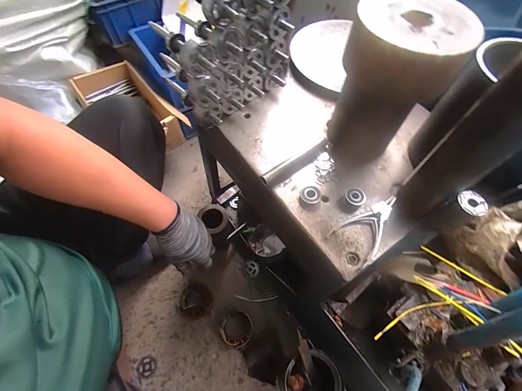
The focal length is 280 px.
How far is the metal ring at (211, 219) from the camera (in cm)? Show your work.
Opposite edges: (206, 205), (223, 230)
Physical size across the line of sight ≈ 8.4 cm
Apparent size = √((223 − 206)² + (230 − 205)²) = 30 px
Distance from the camera = focal length × physical size ÷ apparent size = 280 × 8.4 ÷ 30 = 78.4 cm
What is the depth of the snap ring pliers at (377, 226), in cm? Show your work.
Opposite edges: (329, 236), (396, 197)
Physical size across the line of sight ≈ 12.1 cm
Apparent size = √((396 − 329)² + (236 − 197)²) = 78 px
Distance from the camera = focal length × physical size ÷ apparent size = 280 × 12.1 ÷ 78 = 43.4 cm
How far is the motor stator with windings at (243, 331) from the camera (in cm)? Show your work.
Opposite edges: (236, 310), (236, 349)
Physical size across the line of sight ≈ 10.0 cm
Apparent size = 349 − 310 = 39 px
Distance from the camera = focal length × physical size ÷ apparent size = 280 × 10.0 ÷ 39 = 71.8 cm
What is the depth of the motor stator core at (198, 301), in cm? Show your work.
Opposite edges: (194, 281), (194, 318)
Physical size across the line of sight ≈ 10.1 cm
Apparent size = 318 − 281 = 37 px
Distance from the camera = focal length × physical size ÷ apparent size = 280 × 10.1 ÷ 37 = 76.4 cm
